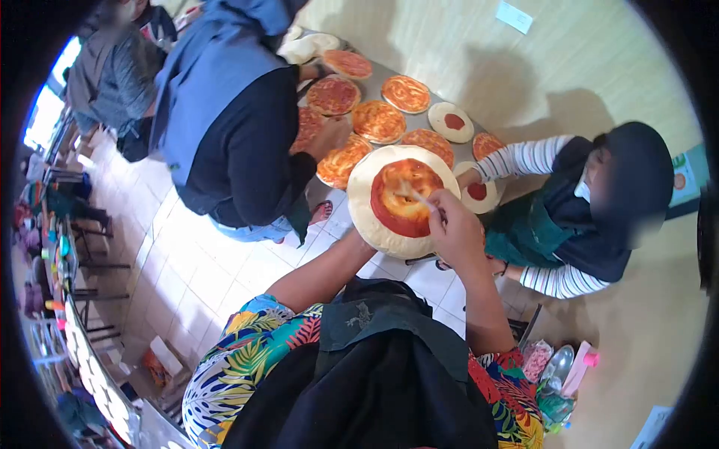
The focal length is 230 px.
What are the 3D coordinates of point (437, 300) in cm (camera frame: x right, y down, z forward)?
(46.4, 40.9, 137.6)

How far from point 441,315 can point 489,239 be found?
0.70m

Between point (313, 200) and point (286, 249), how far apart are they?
351mm

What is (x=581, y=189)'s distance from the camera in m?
0.29

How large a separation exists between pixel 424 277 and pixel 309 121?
43.09 inches

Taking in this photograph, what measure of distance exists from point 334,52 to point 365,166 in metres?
0.68

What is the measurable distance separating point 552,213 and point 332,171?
656mm

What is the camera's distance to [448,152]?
0.76m

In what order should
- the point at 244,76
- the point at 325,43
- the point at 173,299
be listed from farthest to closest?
the point at 173,299 → the point at 325,43 → the point at 244,76

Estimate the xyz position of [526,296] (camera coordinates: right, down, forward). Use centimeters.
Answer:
(128.2, 47.2, 144.2)

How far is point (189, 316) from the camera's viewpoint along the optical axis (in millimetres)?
1179

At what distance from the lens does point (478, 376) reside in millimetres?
212

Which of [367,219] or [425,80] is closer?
[367,219]

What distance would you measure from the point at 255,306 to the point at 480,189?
787 millimetres

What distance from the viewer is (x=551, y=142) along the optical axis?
42.3 centimetres

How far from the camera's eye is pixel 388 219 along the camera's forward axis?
0.35 meters

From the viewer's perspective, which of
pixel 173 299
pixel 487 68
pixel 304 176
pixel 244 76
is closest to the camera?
pixel 244 76

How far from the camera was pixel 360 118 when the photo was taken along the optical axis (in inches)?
28.88

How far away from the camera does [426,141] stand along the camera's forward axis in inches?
29.91

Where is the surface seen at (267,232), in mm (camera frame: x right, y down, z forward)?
(-268, -10, 600)

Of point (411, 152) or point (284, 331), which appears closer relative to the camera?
point (284, 331)

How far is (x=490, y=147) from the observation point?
0.80 metres

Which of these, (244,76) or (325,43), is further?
(325,43)
